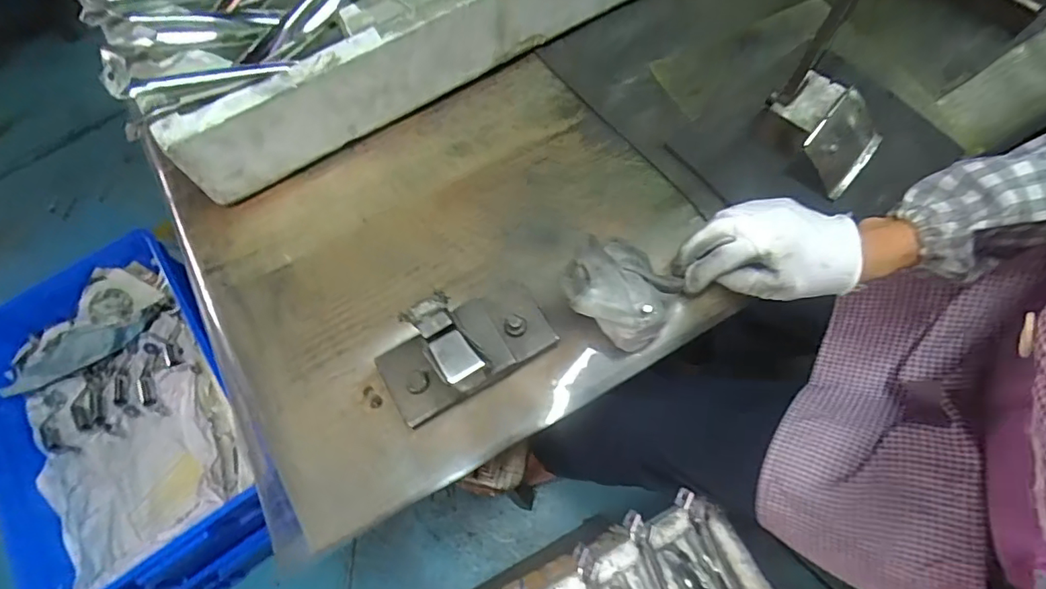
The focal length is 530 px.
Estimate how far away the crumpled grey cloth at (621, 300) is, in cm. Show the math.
Opposite edges: (571, 260), (663, 328)
Actual span ≈ 8.8 cm
Apparent span = √((663 − 571)² + (328 − 260)²) = 114 px
Distance = focal length × actual span ÷ apparent span = 530 × 8.8 ÷ 114 = 40.9 cm
